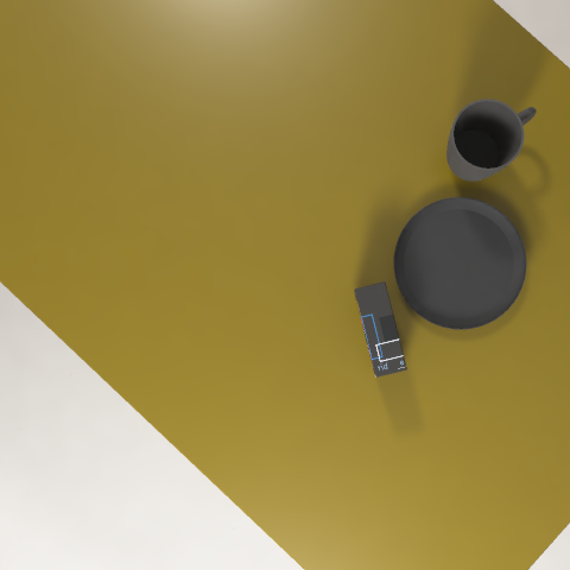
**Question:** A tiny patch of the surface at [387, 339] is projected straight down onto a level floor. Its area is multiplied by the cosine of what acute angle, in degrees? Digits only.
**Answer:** 0

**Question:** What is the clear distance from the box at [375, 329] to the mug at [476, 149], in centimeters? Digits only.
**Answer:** 16.3

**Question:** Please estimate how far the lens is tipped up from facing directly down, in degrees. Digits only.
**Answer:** 6

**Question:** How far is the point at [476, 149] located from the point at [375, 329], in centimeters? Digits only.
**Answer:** 27.3

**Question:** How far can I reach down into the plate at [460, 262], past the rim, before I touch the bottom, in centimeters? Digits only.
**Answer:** 1.0

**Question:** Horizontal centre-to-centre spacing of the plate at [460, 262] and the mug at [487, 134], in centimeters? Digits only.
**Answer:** 14.2

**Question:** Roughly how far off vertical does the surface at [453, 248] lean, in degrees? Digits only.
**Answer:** 90

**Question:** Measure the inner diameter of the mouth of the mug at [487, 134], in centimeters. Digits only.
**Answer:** 7.8

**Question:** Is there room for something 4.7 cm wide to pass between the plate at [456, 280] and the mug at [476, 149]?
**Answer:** no

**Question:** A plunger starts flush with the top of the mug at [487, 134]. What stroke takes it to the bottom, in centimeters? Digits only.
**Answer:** 9.0

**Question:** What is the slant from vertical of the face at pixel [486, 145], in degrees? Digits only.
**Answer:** 89

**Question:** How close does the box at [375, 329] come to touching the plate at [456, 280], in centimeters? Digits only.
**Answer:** 1.7

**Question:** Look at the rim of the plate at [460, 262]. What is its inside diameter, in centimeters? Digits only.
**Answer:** 16.5

